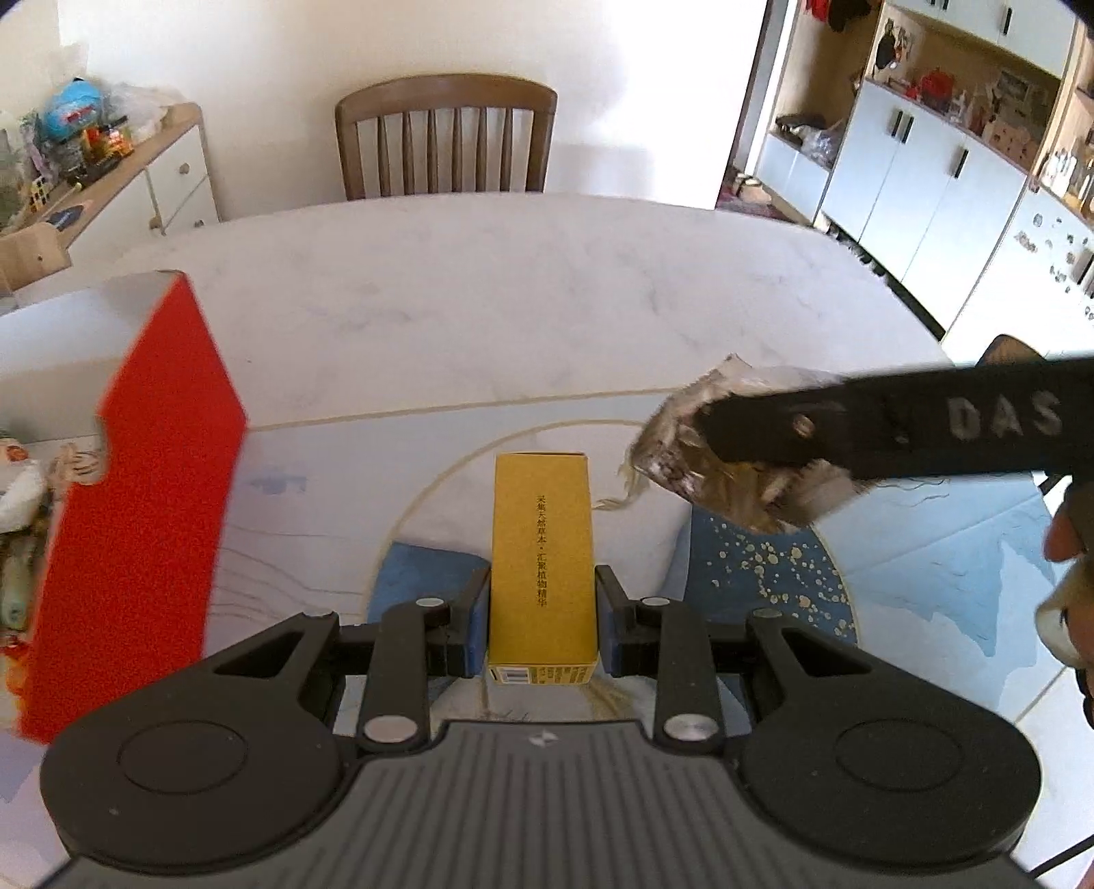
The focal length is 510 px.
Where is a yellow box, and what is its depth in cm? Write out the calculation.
Pixel: (541, 575)
Edge pixels: (491, 568), (593, 568)
Apparent size = 593 - 491 = 102 px
Real size: about 2.8 cm
Depth = focal length * real size / apparent size = 510 * 2.8 / 102 = 14.0 cm
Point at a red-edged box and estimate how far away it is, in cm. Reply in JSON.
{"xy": [145, 403], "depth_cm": 16.2}
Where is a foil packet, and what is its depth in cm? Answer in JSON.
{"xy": [761, 498], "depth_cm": 13.1}
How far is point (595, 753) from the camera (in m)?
0.06
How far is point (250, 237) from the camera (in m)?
0.41
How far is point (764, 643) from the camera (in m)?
0.08
